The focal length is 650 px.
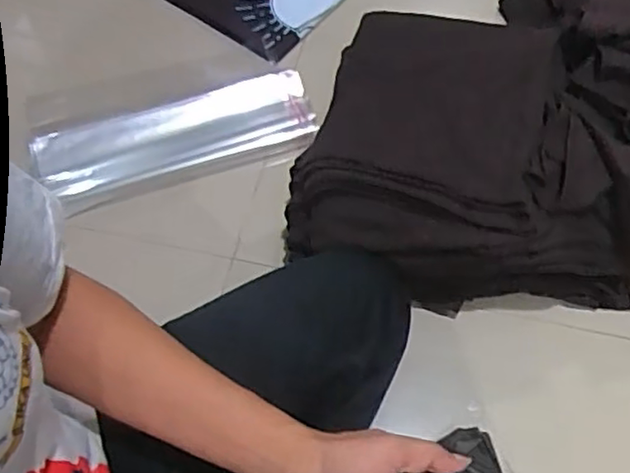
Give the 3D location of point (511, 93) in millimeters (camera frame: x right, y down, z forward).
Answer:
(233, -170, 769)

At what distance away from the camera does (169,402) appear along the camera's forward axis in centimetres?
50.3

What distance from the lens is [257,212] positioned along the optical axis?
0.847 meters

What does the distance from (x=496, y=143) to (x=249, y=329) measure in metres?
0.341

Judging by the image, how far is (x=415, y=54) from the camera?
84.3 cm

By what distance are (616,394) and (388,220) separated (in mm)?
343

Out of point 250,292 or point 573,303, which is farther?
point 573,303

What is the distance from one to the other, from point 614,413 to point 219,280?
0.501m

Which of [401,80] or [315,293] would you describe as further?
[401,80]

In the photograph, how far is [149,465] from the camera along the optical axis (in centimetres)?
57.3

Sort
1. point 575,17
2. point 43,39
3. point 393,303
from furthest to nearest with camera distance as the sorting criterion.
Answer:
point 43,39, point 575,17, point 393,303

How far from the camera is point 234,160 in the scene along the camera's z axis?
884 mm

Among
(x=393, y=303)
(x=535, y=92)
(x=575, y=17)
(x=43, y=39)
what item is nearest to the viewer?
(x=393, y=303)

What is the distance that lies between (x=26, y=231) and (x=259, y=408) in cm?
21.7

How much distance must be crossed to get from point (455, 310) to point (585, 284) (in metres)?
0.152

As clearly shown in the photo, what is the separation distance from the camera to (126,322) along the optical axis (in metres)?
0.519

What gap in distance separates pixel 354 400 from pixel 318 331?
0.077m

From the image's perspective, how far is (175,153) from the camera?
0.886 meters

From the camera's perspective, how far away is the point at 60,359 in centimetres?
51.0

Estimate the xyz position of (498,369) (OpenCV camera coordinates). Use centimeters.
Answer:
(22.0, 15.9, 77.5)

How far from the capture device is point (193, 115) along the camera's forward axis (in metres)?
0.919

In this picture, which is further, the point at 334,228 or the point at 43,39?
the point at 43,39

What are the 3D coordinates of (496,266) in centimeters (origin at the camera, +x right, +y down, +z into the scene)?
(20.0, 3.3, 71.3)
